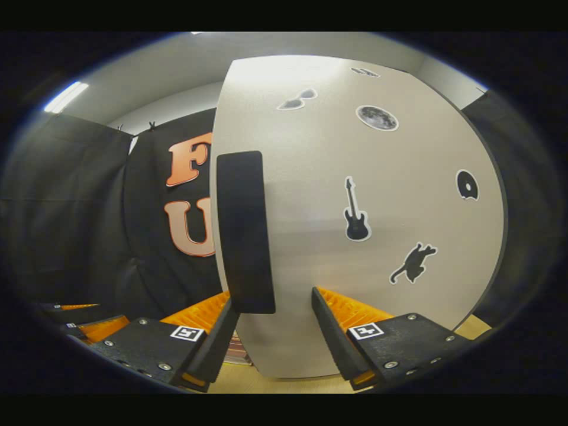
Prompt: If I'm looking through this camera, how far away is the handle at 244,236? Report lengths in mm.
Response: 111 mm

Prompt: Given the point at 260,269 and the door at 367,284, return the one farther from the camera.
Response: the door at 367,284

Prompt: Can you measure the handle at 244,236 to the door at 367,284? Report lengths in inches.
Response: 4.6 in

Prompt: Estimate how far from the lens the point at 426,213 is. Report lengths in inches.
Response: 5.7 in

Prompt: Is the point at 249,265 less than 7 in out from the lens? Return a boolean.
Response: true

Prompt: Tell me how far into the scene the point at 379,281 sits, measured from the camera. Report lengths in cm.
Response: 14.3 cm

